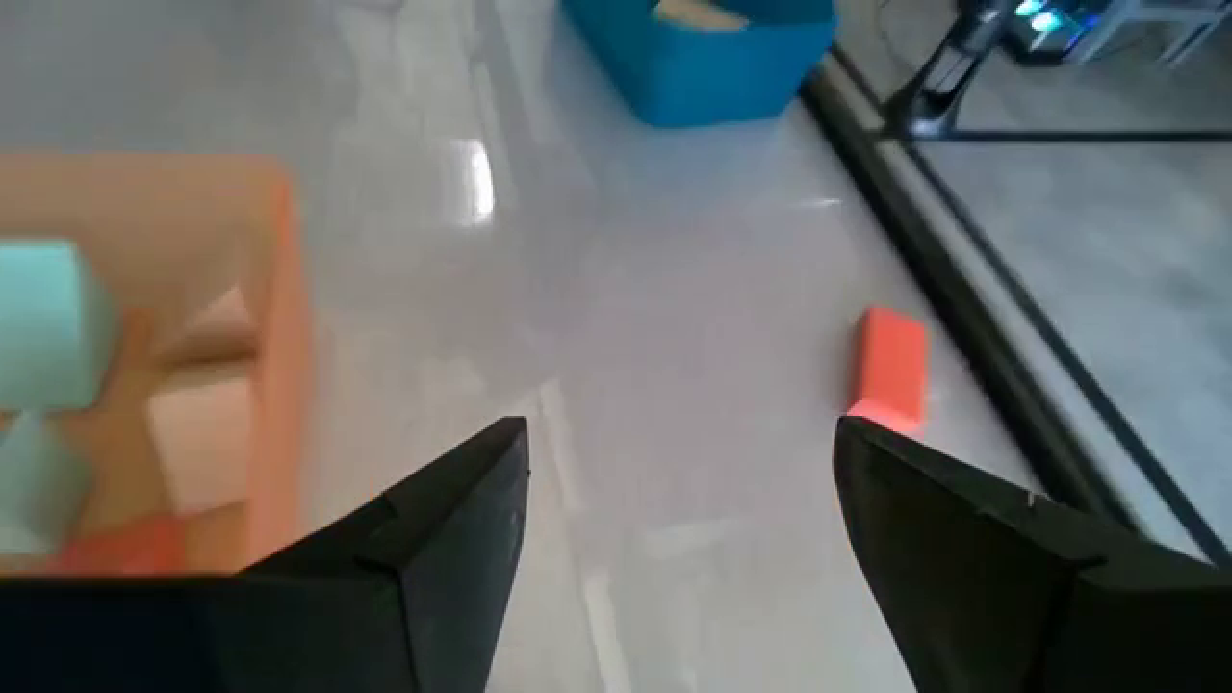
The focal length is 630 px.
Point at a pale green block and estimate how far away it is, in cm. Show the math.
Position in the image: (45, 470)
Edges: (46, 422), (46, 553)
Apparent size = 553 - 422 = 131 px
Actual size ≈ 4.0 cm
Distance = focal length · actual size / apparent size = 630 · 4.0 / 131 = 19.2 cm
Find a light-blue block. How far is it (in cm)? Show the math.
Position in the image: (58, 307)
Edges: (59, 241), (59, 409)
Apparent size = 409 - 241 = 168 px
Actual size ≈ 5.9 cm
Distance = focal length · actual size / apparent size = 630 · 5.9 / 168 = 22.1 cm
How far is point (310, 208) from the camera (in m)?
0.300
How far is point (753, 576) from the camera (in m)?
0.232
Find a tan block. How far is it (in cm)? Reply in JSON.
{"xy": [199, 412], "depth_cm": 20.3}
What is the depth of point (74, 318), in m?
0.215
